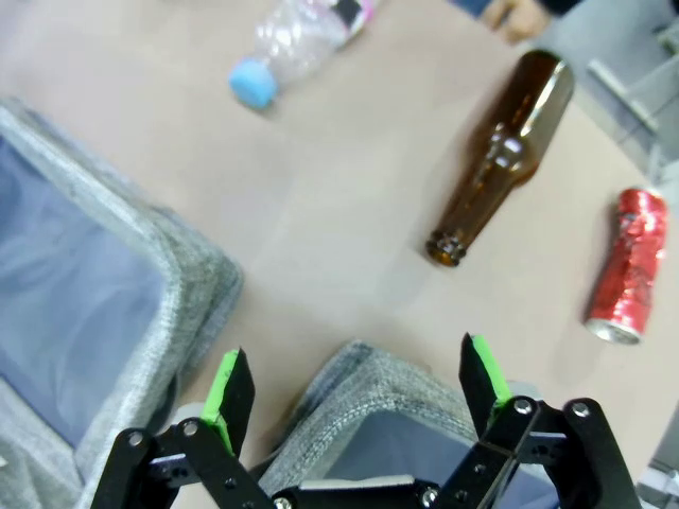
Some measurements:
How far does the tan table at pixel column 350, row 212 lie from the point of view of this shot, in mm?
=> 255 mm
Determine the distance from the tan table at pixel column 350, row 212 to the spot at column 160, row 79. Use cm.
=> 17.6 cm
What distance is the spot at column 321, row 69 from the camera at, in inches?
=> 10.2 in
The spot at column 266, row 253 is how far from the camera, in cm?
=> 24.6 cm
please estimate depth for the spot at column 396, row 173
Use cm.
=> 26.0 cm
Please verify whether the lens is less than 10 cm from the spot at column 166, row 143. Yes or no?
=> no
